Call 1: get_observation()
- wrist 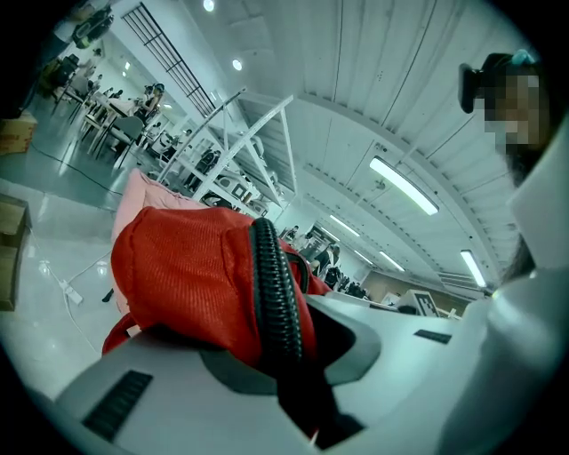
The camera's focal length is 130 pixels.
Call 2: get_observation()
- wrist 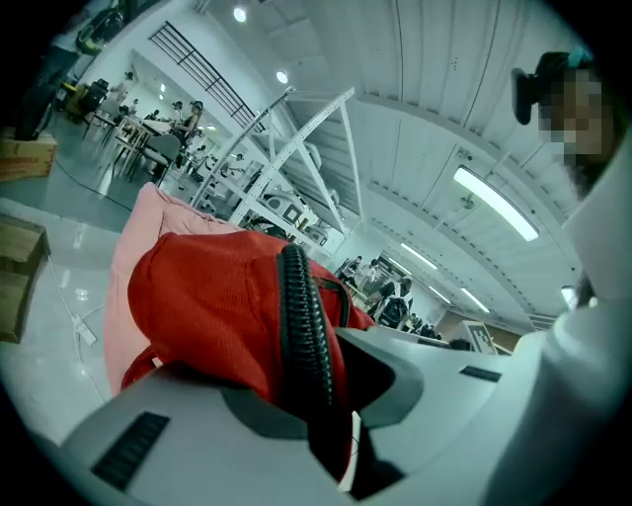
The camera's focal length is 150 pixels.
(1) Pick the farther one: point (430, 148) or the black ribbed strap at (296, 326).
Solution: Point (430, 148) is more distant.
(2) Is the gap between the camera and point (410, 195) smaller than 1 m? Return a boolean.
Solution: False
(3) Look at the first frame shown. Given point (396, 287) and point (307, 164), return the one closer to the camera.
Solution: Point (307, 164) sits closer.
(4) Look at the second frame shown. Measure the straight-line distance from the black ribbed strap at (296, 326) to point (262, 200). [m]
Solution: Straight line: 1.38 m.
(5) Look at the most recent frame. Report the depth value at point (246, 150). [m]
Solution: Somewhere near 4.57 m.
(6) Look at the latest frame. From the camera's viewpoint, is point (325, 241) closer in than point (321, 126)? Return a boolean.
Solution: False
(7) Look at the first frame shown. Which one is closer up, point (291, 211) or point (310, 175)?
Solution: Closer: point (310, 175)
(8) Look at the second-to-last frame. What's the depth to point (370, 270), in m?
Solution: Around 4.37 m.
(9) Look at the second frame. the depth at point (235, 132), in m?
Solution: It's 4.25 m away.
